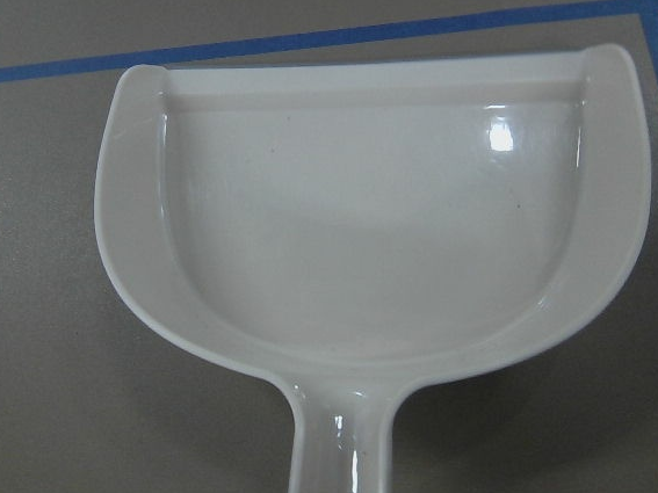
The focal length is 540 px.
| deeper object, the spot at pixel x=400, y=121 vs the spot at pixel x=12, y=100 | the spot at pixel x=12, y=100 |
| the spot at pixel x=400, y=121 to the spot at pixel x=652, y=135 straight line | 5in |
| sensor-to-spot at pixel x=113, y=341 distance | 10in |
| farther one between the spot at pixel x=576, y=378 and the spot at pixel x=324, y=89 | the spot at pixel x=324, y=89 |
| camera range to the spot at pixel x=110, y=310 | 10in |
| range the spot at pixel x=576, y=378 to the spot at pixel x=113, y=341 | 8in |
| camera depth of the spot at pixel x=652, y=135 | 10in |
